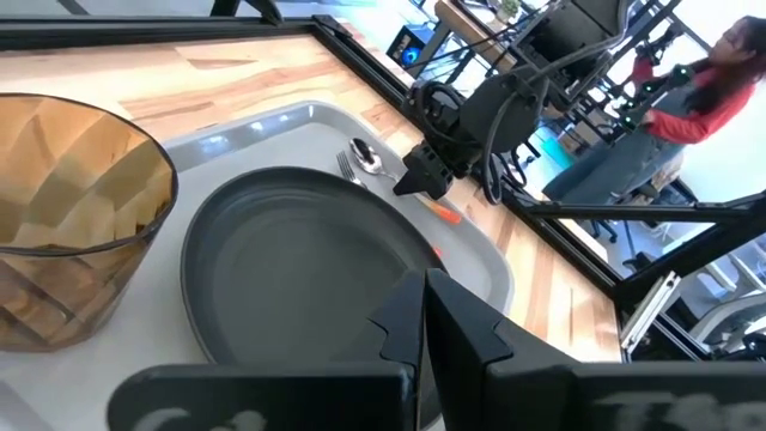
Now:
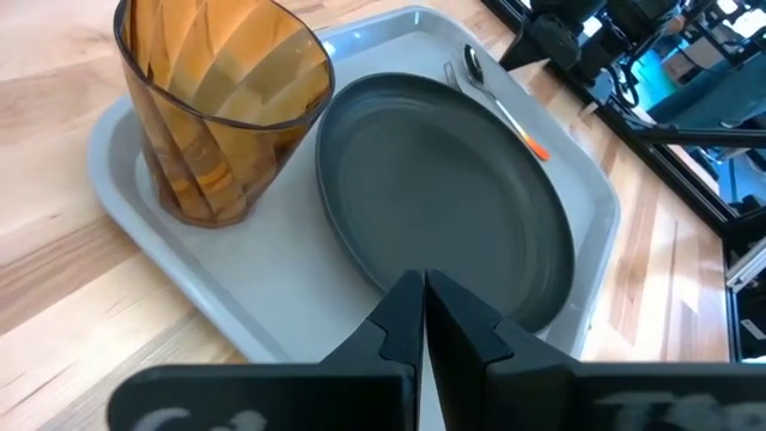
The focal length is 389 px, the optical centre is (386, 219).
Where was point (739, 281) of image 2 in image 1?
[631, 342]
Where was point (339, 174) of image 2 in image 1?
[215, 273]
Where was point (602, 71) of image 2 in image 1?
[492, 156]
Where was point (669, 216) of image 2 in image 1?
[565, 284]
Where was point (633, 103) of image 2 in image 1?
[522, 182]
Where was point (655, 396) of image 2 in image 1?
on the gripper
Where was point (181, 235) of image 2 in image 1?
out of view
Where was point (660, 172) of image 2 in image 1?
[553, 244]
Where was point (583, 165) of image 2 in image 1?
[479, 243]
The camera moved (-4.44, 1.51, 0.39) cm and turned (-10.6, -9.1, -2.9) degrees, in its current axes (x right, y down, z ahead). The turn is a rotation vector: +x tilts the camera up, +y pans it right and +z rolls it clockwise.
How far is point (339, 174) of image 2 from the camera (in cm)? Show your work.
Match in image 1: (215, 273)
Lens distortion: small
Corrected for the turn = (215, 273) rotated by (10.6, 9.1, 2.9) degrees = (285, 193)
Disparity in x = 285 - 339 = -54 px
Pixels from centre = 285 - 386 = -101 px
Depth = (focal length × move right - pixels from centre × move ahead) / disparity = (389 × (-4.44) - (-101) × 0.39) / (-54) = (-1727.16 - (-39.39)) / (-54) = -1687.77 / (-54) = 31.3 cm
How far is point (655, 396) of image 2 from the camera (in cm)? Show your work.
Match in image 1: it moves with the camera, so can't triangulate
Depth ≈ 3.6 cm
